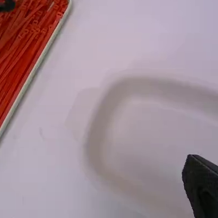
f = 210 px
Which way is the shallow white dish at [162, 137] from the gripper, left or right? Answer: Right
How far forward, along the gripper's axis, is the shallow white dish at [162, 137] from the tips of the jaws? Answer: 5.2 in
